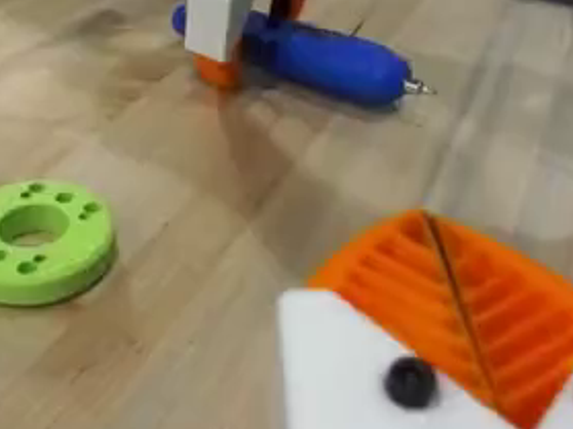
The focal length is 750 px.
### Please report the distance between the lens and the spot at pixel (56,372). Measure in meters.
0.349 m

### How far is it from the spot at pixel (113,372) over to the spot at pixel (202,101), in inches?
10.4 in

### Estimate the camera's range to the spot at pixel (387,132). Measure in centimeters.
54.9 cm

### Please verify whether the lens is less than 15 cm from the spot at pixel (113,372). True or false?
False

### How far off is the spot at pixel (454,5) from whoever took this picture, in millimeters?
753 mm

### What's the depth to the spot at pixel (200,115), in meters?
0.546 m

